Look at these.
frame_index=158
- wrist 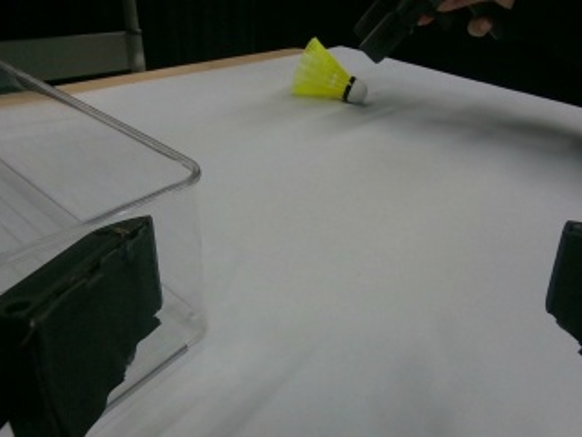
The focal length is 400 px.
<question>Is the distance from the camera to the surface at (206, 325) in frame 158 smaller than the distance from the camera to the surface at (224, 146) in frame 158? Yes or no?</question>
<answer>Yes.</answer>
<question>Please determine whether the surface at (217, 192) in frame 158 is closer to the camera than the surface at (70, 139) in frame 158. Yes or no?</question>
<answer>No.</answer>
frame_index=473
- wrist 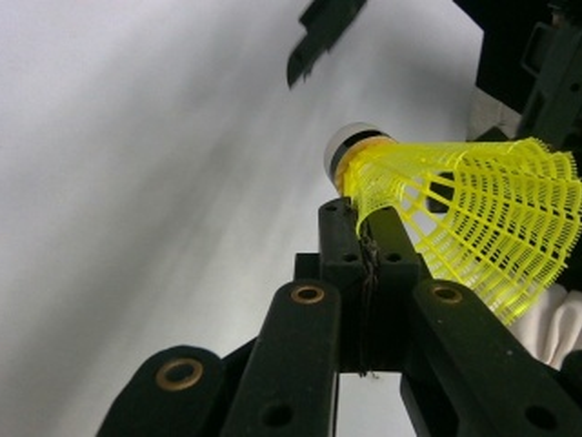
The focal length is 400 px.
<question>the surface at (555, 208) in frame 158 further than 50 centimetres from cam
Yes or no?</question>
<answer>No.</answer>
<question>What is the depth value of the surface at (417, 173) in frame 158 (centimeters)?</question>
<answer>31.6</answer>
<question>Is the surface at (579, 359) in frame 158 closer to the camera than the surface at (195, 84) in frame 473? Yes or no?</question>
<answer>Yes.</answer>
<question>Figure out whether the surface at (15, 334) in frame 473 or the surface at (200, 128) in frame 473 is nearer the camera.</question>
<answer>surface at (15, 334) in frame 473</answer>
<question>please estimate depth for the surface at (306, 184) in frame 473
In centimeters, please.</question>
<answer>25.2</answer>
